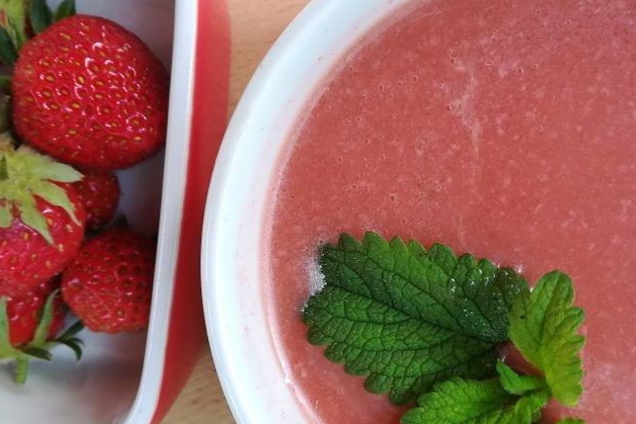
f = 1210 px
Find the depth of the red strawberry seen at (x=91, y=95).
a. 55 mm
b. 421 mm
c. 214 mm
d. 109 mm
c

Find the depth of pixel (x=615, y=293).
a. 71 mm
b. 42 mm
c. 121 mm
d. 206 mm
d

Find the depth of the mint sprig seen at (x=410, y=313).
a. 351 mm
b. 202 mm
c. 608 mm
b

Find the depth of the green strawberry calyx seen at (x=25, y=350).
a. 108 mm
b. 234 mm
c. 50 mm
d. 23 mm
b

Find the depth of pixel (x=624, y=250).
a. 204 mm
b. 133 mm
a

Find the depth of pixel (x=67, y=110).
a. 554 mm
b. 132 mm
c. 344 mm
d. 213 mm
d

